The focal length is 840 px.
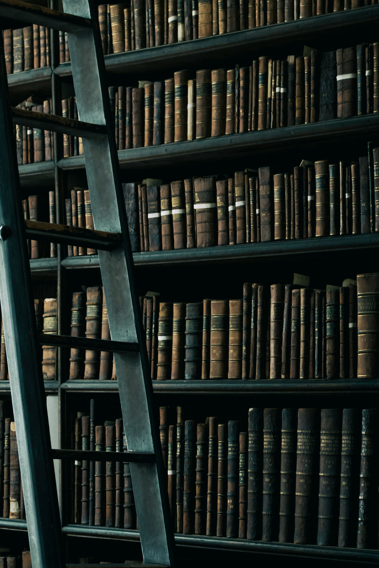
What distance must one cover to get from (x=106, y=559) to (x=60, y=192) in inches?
43.5

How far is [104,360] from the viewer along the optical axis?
2319 mm

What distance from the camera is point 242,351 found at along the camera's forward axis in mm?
2155

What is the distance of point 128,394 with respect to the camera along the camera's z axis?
1607 millimetres

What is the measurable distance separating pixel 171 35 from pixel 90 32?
2.32 ft

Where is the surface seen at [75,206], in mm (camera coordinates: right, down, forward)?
(-324, -222, 2418)

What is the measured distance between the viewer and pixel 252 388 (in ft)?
6.95

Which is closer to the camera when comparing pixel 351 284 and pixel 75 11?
pixel 75 11

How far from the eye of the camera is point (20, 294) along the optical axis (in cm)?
142

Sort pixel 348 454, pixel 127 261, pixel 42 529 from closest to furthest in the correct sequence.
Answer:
pixel 42 529 → pixel 127 261 → pixel 348 454

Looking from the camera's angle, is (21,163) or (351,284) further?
(21,163)

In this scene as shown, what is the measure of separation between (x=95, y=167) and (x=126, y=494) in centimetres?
99

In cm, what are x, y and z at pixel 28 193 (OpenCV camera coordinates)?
(-54, -30, 285)

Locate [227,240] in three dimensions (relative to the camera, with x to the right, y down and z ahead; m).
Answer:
(0.10, -0.11, 2.22)

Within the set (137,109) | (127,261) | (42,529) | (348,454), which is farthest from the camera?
(137,109)

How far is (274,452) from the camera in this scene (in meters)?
2.09

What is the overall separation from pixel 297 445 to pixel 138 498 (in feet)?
1.95

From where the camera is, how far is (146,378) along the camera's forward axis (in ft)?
5.22

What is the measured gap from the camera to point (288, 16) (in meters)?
2.16

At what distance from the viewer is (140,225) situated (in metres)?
2.34

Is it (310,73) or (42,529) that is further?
(310,73)

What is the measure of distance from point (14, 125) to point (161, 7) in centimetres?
90

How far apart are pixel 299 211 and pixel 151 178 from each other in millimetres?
569
